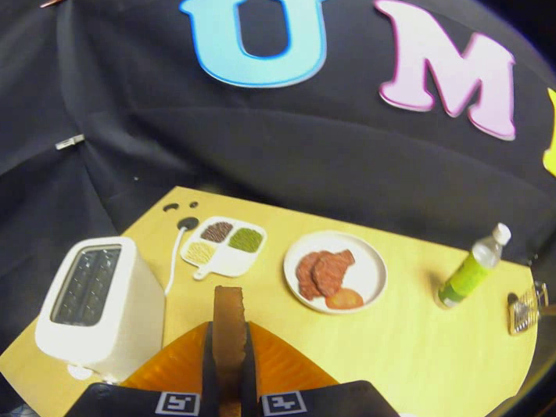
Query: is the toaster @ <100, 309> behind the divided dish @ <225, 248> depth-wise
[A] Yes
[B] No
Result: [B]
Query: Measure the straight-line distance from the divided dish @ <225, 248> to the orange tray @ <288, 368>.
[A] 48 in
[B] 17 in
[C] 29 in
[D] 10 in
Result: [B]
Query: Of the point at <163, 393> and the plate @ <370, 270>, which is a longer way from the camera?
[A] the point at <163, 393>
[B] the plate @ <370, 270>
Result: [B]
Query: How far away from the viewer does the orange tray @ <288, 368> sit?
[A] 4 in
[B] 2 in
[C] 1 in
Result: [A]
